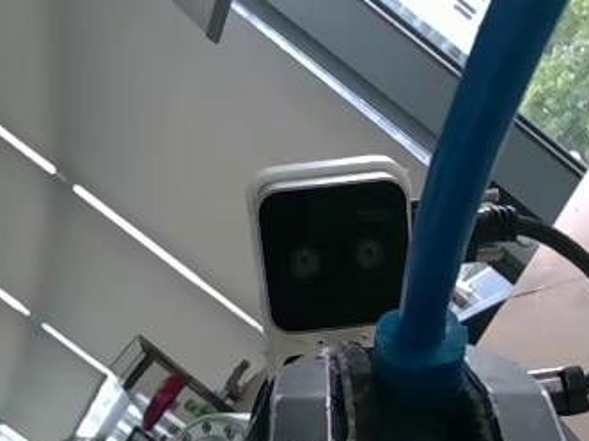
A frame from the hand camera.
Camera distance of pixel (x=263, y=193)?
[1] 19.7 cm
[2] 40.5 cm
[1]
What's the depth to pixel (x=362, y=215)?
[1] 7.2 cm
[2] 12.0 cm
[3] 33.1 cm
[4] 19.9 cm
[4]
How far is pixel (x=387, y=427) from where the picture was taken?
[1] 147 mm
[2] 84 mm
[2]
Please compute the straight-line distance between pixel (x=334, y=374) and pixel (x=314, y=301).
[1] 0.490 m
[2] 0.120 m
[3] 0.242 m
[2]
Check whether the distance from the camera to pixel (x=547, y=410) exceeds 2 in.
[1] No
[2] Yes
[2]
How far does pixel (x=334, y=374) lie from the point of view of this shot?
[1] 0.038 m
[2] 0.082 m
[2]
